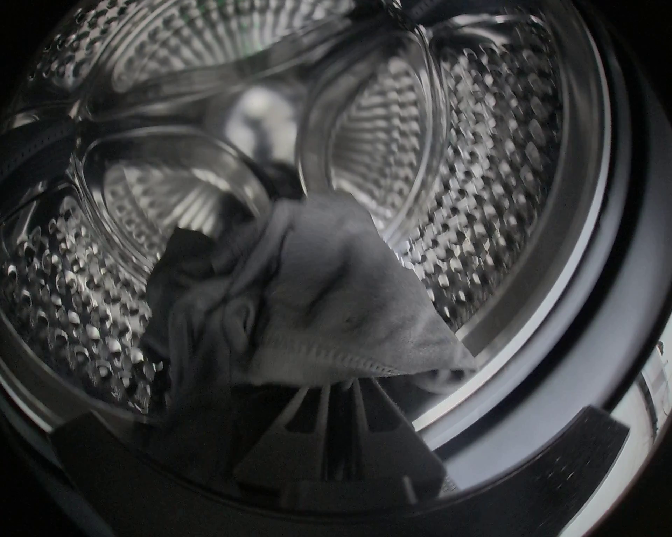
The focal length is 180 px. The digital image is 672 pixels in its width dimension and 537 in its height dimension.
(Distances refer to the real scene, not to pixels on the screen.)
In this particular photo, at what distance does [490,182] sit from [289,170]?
0.225 m

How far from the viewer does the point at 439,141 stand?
20.8 centimetres

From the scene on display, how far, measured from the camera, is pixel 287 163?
0.526 feet

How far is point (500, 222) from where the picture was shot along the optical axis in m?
0.151

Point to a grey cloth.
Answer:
(330, 294)

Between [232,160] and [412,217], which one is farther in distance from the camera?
[412,217]

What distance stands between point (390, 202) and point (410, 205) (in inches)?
1.30

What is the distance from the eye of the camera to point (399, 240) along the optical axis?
0.285 m

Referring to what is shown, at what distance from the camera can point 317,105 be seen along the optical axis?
135 millimetres

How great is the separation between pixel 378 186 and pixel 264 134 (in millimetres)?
163

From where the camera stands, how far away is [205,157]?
13.6 centimetres

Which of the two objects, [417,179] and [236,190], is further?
[417,179]

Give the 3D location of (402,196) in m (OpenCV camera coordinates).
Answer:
(0.106, -0.113, 0.264)

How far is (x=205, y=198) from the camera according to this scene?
0.162m

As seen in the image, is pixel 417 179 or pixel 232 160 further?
pixel 417 179

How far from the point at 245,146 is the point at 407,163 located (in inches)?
8.66

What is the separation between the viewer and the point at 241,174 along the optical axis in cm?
15.4

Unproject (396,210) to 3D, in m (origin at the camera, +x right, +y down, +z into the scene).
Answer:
(0.097, -0.092, 0.274)
